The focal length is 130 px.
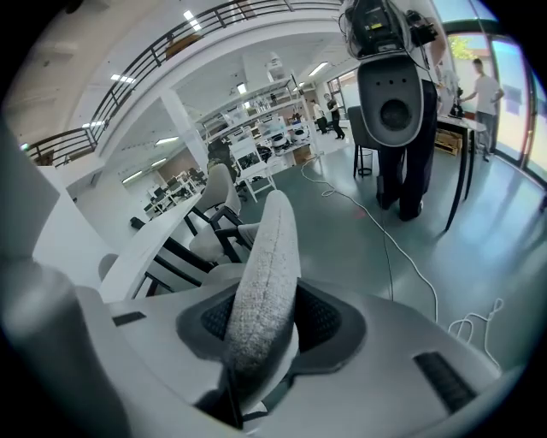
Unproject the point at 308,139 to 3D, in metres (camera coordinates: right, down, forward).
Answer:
(0.660, -1.474, 2.229)

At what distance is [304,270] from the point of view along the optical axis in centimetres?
86.2

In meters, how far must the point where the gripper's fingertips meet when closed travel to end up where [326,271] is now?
0.837

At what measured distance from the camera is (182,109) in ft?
5.188

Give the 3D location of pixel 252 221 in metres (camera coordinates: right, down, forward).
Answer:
(-0.264, 0.075, 1.554)

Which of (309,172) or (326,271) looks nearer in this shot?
(326,271)

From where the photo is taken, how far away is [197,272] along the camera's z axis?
1279mm

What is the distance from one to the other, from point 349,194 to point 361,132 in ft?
2.085

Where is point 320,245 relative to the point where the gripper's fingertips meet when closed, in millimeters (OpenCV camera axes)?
(376, 177, 854)

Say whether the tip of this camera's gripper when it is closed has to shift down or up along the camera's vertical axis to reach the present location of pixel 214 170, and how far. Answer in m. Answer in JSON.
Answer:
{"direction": "up", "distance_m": 0.367}

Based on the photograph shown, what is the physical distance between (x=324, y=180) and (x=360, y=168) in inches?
19.71

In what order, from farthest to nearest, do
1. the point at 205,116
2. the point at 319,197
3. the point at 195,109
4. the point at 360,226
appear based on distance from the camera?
the point at 195,109 > the point at 205,116 > the point at 319,197 > the point at 360,226

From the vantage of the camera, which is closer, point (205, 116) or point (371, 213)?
point (371, 213)

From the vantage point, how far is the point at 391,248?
67.2 cm

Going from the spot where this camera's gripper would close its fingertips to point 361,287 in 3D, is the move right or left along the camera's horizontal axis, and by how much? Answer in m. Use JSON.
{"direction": "right", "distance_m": 0.524}

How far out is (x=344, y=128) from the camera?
454.7 centimetres

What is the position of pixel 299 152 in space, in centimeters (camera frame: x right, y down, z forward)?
(55.2, -136.9, 258.3)

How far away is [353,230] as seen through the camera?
92.5cm

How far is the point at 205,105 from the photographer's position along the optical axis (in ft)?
10.112

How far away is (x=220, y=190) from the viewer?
2.785ft

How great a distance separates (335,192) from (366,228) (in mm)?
622

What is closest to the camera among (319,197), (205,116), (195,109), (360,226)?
(360,226)

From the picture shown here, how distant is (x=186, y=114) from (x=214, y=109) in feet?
1.807

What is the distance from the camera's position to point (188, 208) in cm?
43.2

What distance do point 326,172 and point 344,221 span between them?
3.524ft

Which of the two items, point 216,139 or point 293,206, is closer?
point 293,206

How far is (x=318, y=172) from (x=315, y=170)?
4.29 inches
